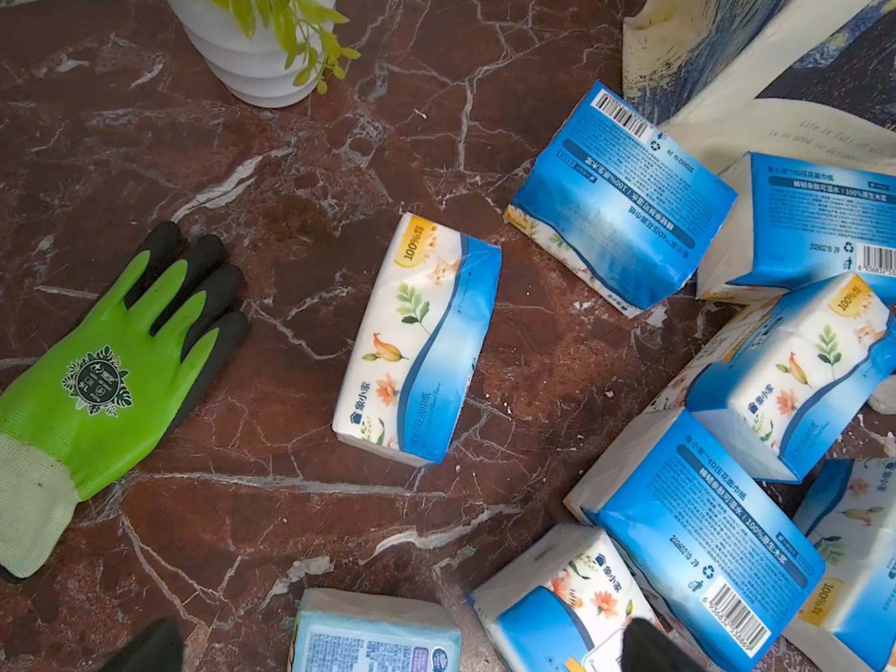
Question: Which vertical edge of the frame is the closest one to the green glove, left or right?
Answer: Left

Question: If the green glove stays put and the floral pack near (782, 379) is nudged sideways toward it, is the floral pack near (782, 379) nudged left or right?
Answer: Left

Question: If I exchange the positions of the paler blue pack near (618, 202) and the floral pack near (782, 379), which way does the paler blue pack near (618, 202) travel in this photo, left or right?
Answer: Right

Question: If the paler blue pack near (618, 202) got shoved toward the tissue pack near (376, 649), would it move to the right from the camera's view?
Answer: No

